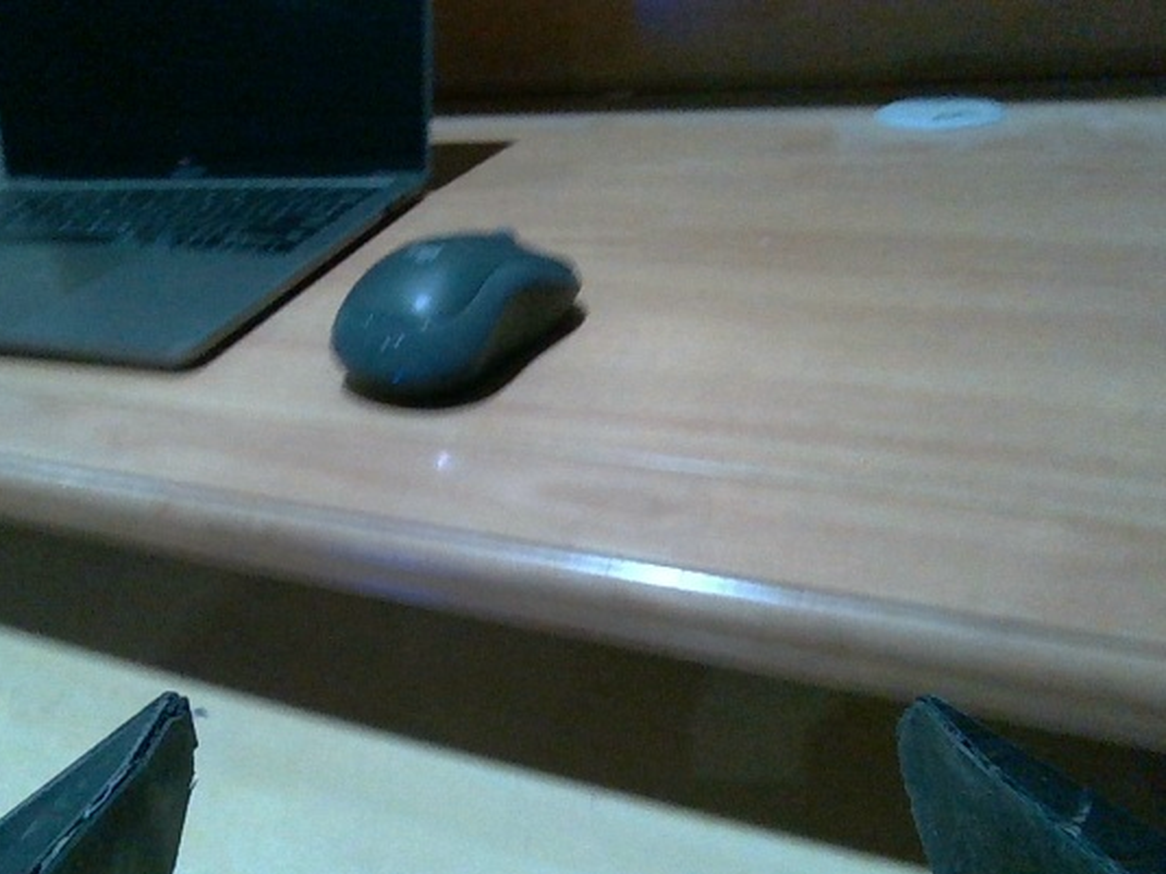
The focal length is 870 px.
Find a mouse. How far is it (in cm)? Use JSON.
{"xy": [452, 306], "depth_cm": 27.9}
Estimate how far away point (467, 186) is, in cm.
50.1
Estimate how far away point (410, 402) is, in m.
0.294
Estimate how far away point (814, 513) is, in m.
0.224
